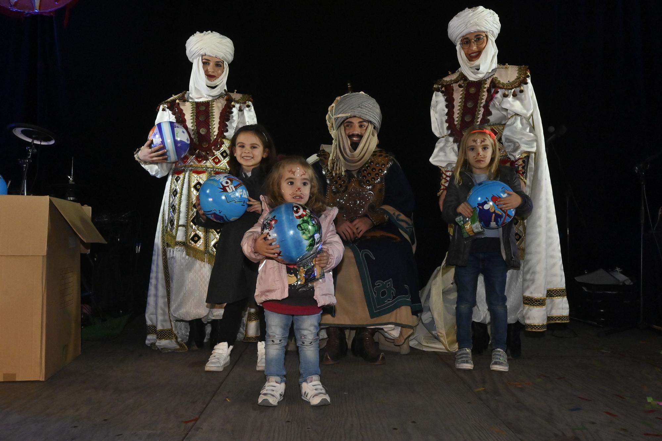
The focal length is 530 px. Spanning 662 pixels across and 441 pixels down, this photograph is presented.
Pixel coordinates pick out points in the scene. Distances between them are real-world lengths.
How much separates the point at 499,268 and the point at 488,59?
1.25 meters

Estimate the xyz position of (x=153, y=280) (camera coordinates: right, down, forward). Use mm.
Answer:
(-1092, 371, 3283)

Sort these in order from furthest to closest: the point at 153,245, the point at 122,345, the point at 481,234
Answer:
the point at 153,245 → the point at 122,345 → the point at 481,234

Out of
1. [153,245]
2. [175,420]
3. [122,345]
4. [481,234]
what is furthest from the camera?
[153,245]

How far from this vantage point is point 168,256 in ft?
10.7

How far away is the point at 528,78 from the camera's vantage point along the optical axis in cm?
315

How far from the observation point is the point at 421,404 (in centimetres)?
214

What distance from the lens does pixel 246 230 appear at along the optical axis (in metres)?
2.71

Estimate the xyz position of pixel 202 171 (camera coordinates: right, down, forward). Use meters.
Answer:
(-0.79, -0.30, 3.26)

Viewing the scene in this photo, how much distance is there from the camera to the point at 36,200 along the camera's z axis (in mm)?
2529

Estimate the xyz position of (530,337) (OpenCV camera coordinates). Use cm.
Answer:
(137, 80, 367)

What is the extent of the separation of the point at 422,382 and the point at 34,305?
1.84 meters

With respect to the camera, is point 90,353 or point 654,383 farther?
point 90,353

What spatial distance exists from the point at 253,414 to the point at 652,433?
1.39 m

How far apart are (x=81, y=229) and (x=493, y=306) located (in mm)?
2177

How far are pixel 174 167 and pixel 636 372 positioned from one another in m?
2.80

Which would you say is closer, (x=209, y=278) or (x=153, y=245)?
(x=209, y=278)

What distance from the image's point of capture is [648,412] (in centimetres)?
202

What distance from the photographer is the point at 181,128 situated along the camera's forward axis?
3.05 meters

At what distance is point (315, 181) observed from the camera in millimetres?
2363

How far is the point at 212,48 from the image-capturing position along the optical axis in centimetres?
329

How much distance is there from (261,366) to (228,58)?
193cm
